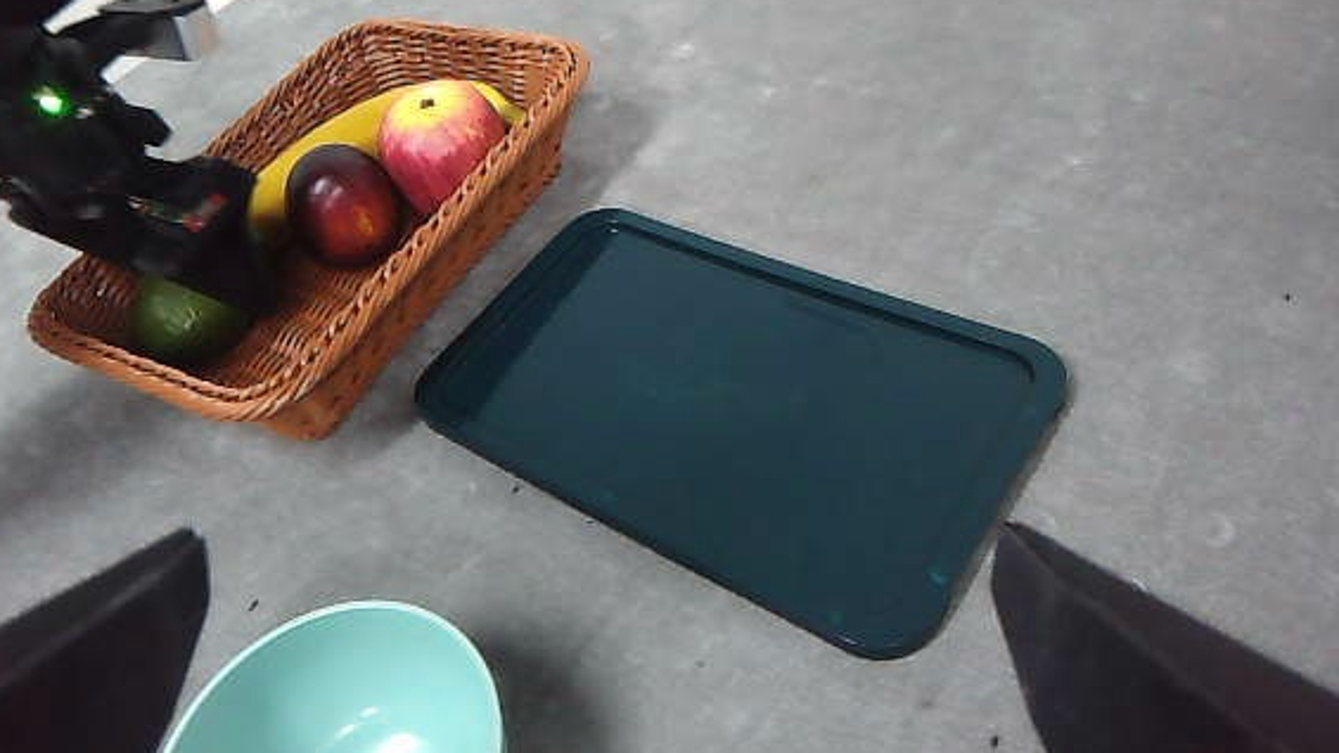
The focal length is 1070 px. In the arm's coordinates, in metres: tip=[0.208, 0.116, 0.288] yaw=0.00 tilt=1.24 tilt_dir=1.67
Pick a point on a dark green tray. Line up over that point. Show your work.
Dark green tray: pixel (747, 415)
Spot straight below the gripper: below the image
Error right in the image ≈ 0.001 m
Error up in the image ≈ 0.257 m
Image right, in the arm's axes = (cos(yaw), sin(yaw)) = (cos(0.00), sin(0.00)) = (1.000, 0.000)
Image up, in the arm's axes = (-sin(yaw), cos(yaw)) = (0.000, 1.000)
Move = error right × image right + error up × image up = 0.001 × (1.000, 0.000) + 0.257 × (0.000, 1.000) = (0.001, 0.257) m
Target = tip + move = (0.208, 0.116) + (0.001, 0.257) = (0.209, 0.373) m
Distance to move = √(0.001² + 0.257²) = 0.257 m
Lined up before moving (within 0.02 m)? 0.257 ≥ 0.02, so no
